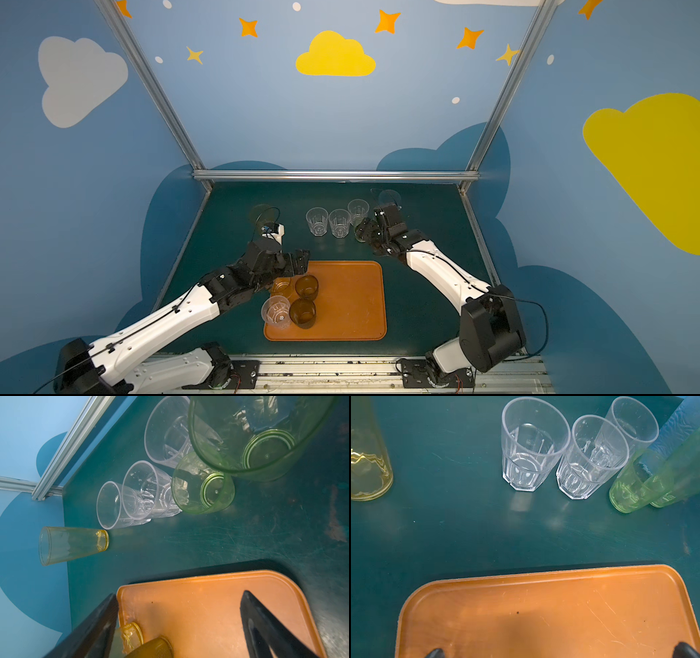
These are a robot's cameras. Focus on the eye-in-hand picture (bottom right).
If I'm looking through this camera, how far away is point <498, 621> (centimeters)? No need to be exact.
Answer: 26cm
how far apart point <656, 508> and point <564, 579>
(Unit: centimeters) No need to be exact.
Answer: 22cm
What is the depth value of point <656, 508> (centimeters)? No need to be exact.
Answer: 37cm
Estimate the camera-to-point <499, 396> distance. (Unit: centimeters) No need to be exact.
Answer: 39cm
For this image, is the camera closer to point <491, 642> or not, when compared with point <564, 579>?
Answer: yes
